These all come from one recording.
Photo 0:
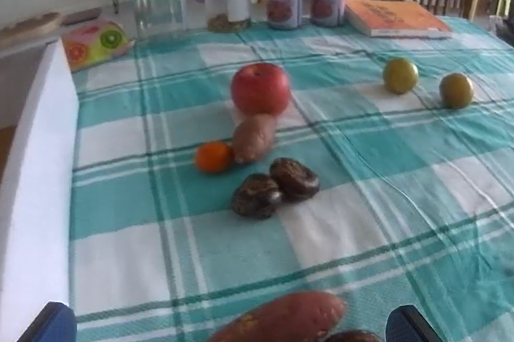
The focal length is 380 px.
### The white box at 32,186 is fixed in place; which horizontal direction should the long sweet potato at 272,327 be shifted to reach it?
left

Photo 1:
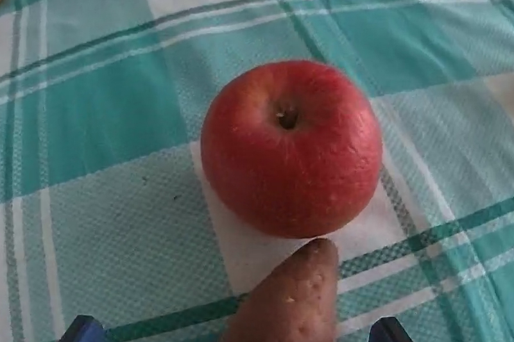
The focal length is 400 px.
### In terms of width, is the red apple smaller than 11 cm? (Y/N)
Y.

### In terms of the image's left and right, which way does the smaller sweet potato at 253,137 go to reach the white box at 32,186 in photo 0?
left

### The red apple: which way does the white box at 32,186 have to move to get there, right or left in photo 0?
right

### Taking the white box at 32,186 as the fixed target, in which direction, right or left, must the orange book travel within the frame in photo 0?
left

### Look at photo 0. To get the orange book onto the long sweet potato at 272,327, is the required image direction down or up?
down

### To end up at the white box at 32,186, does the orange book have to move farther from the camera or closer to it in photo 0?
closer

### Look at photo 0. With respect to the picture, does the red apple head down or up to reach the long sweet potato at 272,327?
down

